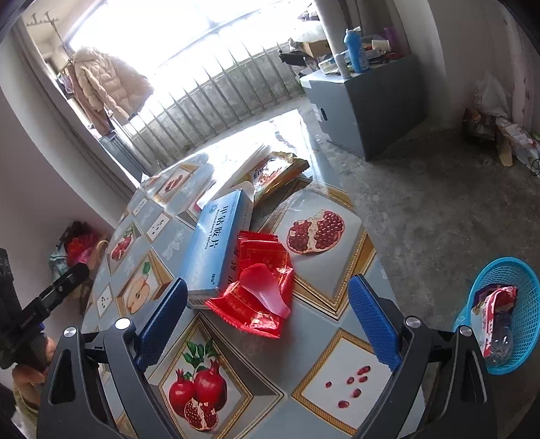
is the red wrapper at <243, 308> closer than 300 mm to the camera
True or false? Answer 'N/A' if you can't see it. True
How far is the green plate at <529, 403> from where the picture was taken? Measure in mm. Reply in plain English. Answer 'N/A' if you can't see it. N/A
